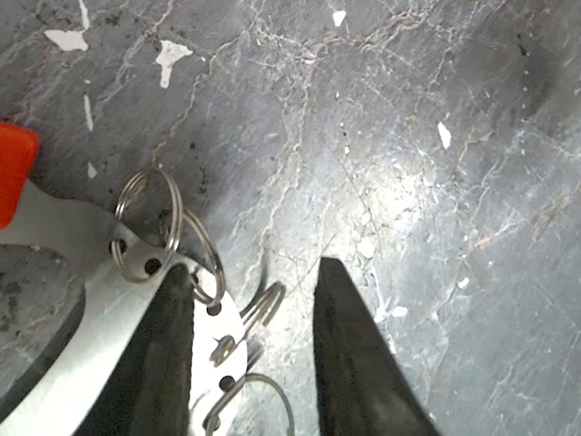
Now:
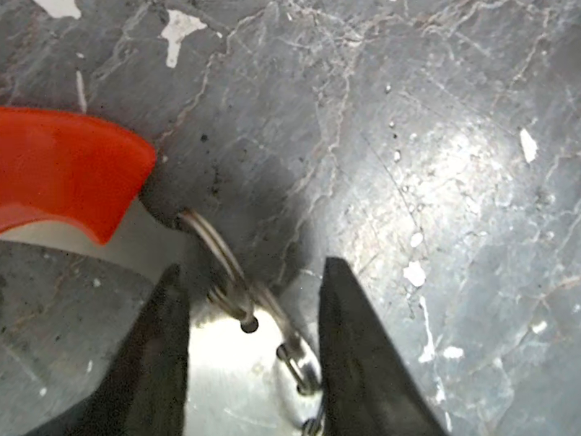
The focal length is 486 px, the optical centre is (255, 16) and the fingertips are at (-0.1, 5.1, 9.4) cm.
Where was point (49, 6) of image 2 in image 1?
[60, 41]
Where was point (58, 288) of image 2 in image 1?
[68, 289]
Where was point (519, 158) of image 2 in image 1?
[438, 146]
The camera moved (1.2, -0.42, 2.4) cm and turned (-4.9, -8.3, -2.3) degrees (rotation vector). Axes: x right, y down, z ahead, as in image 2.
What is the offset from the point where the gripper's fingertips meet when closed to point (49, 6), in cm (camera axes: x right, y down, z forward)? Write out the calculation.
Same point in image 1: (60, 41)
Lens distortion: small
Corrected for the turn = (60, 41) rotated by (4.9, 8.3, 2.3) degrees = (138, -7)
Shift in x = 138 - 49 = 89 px
Pixels from centre = 138 - 255 = -117 px
Depth = (focal length * move right - pixels from centre * move ahead) / shift = (486 * 1.2 - (-117) * 2.4) / 89 = (583.2 - (-280.8)) / 89 = 864 / 89 = 9.7 cm
Right of the camera = (x - centre x) * depth / focal length = (49 - 255) * 9.7 / 486 = -4.1 cm
Down from the camera = (y - centre y) * depth / focal length = (6 - 16) * 9.7 / 486 = -0.2 cm
From the fingertips = (right, down, depth) - fingertips = (-4.1, -0.2, 9.7) - (-0.1, 5.1, 9.4) = (-4.0, -5.3, 0.3) cm
Would the fingertips close on that exact spot? no
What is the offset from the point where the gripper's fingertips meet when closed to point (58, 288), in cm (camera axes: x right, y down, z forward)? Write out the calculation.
Same point in image 1: (68, 289)
Lens distortion: small
Corrected for the turn = (68, 289) rotated by (4.9, 8.3, 2.3) degrees = (142, 221)
Shift in x = 142 - 58 = 84 px
Pixels from centre = 142 - 255 = -113 px
Depth = (focal length * move right - pixels from centre * move ahead) / shift = (486 * 1.2 - (-113) * 2.4) / 84 = (583.2 - (-271.2)) / 84 = 854.4 / 84 = 10.2 cm
Right of the camera: about -4.1 cm
Down from the camera: about 5.4 cm
From the fingertips = (right, down, depth) - fingertips = (-4.1, 5.4, 10.2) - (-0.1, 5.1, 9.4) = (-4.0, 0.3, 0.8) cm
Would the fingertips close on that exact spot? maybe
